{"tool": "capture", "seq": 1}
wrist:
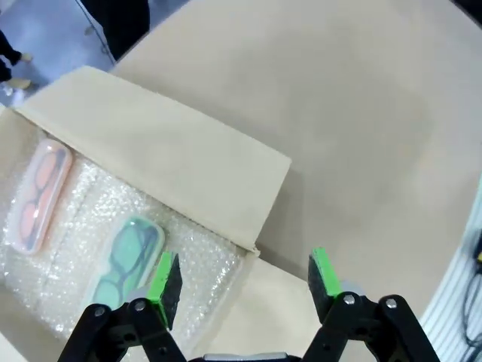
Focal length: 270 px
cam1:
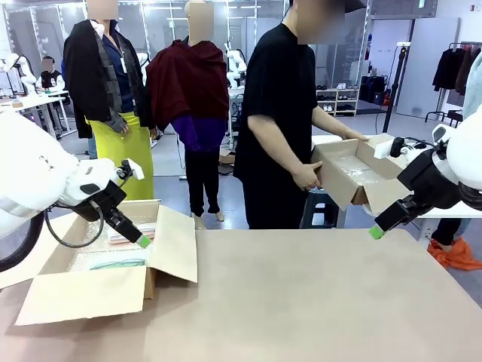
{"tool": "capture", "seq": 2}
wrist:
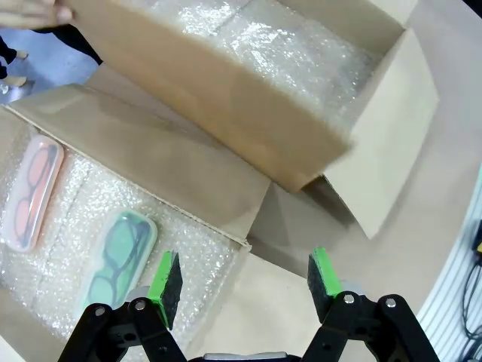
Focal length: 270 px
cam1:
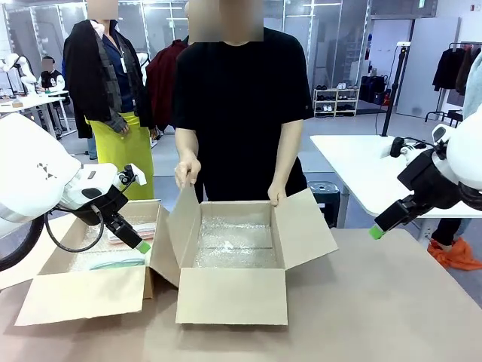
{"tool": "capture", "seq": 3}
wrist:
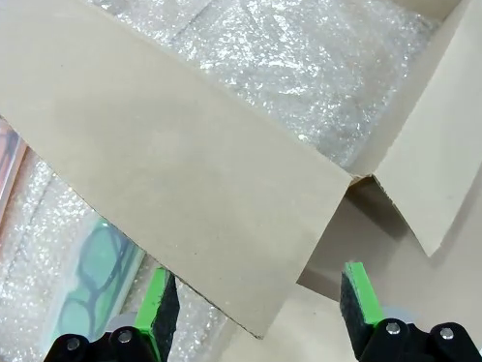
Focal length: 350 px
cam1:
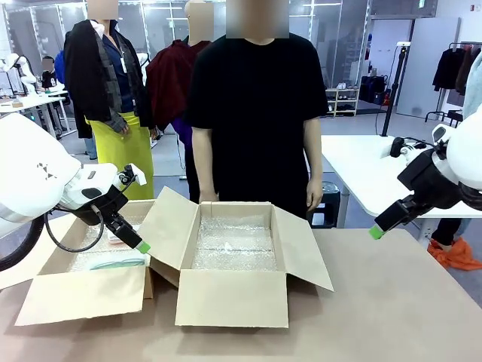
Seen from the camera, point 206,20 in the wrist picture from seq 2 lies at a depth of 33.2 cm.
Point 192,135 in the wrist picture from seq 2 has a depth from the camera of 32.4 cm.
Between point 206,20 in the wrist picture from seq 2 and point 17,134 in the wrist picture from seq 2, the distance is 31.1 cm.
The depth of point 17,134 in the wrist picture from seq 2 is 28.8 cm.
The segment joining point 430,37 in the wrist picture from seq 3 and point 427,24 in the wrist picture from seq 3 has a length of 1.9 cm.
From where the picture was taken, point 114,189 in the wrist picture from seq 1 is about 32.9 cm away.
